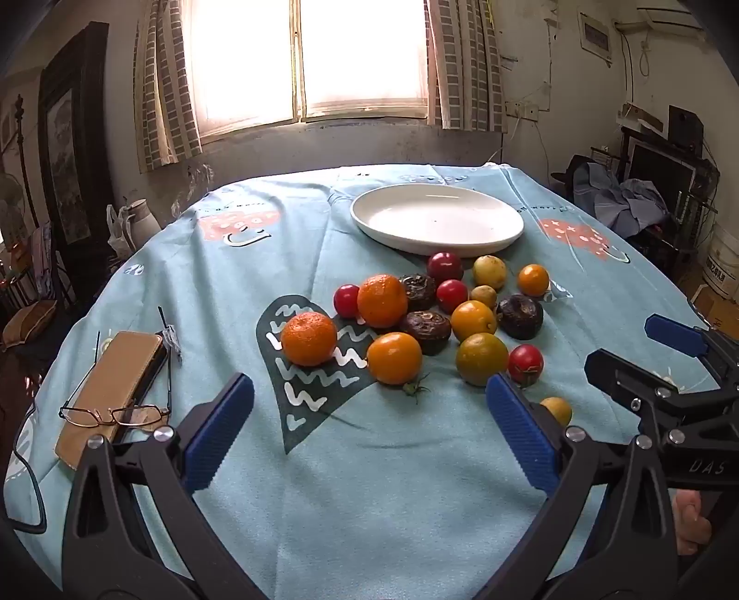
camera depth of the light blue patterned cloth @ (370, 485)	5 inches
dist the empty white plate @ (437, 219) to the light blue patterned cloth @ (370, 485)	15 inches
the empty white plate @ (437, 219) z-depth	17 inches
